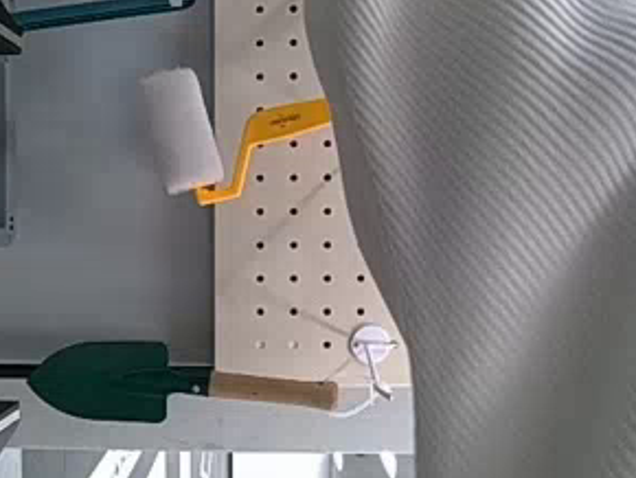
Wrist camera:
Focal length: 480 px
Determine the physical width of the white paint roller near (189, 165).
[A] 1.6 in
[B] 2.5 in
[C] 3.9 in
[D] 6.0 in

A

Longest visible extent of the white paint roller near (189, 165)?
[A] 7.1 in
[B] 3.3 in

B

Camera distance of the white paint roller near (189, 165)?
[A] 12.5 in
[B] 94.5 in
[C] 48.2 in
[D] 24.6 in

A

